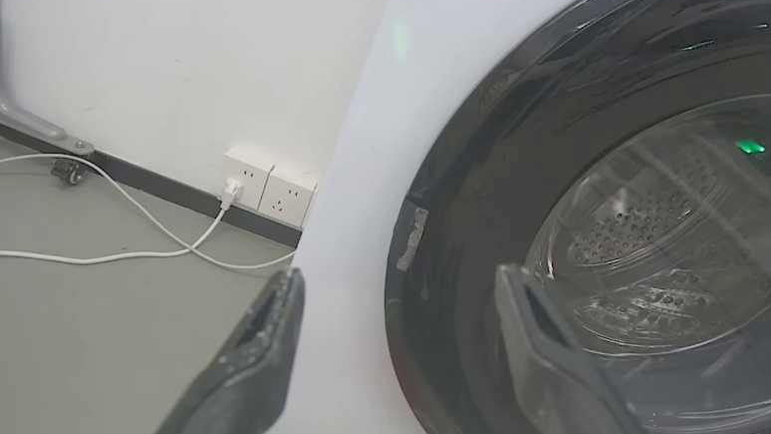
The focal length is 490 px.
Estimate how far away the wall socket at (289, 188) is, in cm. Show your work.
Actual span ≈ 11.3 cm
Endpoints: (278, 220), (296, 172)
Apparent span = √((296 - 278)² + (220 - 172)²) = 51 px
Depth = focal length × actual span / apparent span = 490 × 11.3 / 51 = 108.6 cm
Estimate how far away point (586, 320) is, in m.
0.436
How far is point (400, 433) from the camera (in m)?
0.468
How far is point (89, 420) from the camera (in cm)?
59.8
